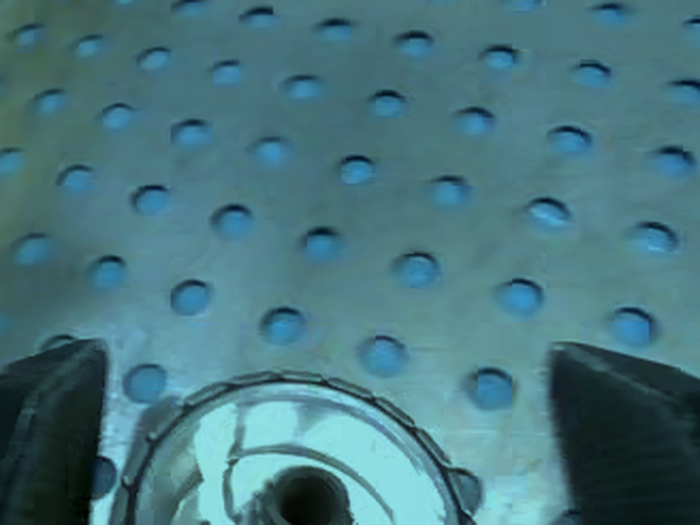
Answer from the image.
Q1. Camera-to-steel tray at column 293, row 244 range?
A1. 0.14 metres.

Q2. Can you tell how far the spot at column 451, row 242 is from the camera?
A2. 0.14 metres.

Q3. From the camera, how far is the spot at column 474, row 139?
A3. 0.15 metres.

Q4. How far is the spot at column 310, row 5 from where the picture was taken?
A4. 0.17 metres.

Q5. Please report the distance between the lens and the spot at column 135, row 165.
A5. 0.15 metres.

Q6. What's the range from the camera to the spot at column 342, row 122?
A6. 0.15 metres.

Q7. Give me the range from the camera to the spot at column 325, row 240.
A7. 0.14 metres.

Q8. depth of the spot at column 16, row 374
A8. 0.09 metres.

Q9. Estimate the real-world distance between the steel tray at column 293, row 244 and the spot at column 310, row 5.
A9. 0.06 metres.

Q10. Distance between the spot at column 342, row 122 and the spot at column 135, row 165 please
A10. 0.04 metres.

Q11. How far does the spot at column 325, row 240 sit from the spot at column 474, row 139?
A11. 0.03 metres.

